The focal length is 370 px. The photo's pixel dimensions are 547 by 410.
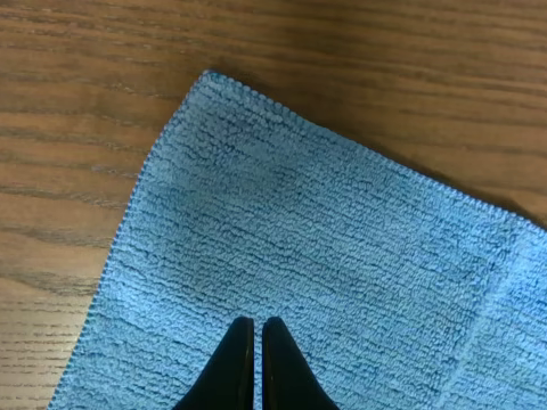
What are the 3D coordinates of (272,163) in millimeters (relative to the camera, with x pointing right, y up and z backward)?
(0, 17, -149)

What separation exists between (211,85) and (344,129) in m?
0.06

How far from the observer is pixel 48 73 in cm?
13.3

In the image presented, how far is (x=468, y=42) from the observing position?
0.527 feet

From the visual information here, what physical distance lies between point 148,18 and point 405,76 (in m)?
0.10

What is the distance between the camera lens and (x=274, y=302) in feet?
0.50

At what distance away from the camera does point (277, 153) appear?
0.15 m

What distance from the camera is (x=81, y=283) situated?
5.51 inches

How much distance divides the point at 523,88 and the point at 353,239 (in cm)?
10.1

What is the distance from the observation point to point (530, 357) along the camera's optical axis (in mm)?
173

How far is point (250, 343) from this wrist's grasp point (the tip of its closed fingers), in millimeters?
15

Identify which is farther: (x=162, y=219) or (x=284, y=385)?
(x=162, y=219)

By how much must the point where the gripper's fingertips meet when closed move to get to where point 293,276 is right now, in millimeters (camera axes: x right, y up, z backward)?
(13, 5, -56)

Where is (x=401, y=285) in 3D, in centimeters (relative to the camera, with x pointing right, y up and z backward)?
(5.5, -3.4, -16.0)

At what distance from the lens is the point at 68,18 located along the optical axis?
0.436ft

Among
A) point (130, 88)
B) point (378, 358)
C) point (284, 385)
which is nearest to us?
point (284, 385)

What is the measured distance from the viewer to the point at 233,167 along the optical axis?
146mm

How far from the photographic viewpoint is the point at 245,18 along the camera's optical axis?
0.14 meters

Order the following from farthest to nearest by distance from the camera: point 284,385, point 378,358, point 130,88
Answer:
point 378,358 > point 130,88 > point 284,385

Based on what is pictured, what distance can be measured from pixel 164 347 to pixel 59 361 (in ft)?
0.13

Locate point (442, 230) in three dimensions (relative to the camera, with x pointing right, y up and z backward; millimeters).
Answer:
(72, -11, -161)

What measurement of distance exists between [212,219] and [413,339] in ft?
0.33

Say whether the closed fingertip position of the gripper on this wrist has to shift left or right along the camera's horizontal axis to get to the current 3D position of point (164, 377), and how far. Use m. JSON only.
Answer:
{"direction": "left", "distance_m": 0.038}

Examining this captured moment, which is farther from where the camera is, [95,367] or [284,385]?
[95,367]

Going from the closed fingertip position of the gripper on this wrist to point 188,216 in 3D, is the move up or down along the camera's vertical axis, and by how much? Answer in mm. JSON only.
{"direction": "up", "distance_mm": 29}

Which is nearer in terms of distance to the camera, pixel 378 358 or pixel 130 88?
pixel 130 88

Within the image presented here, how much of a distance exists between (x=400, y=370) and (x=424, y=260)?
0.162ft
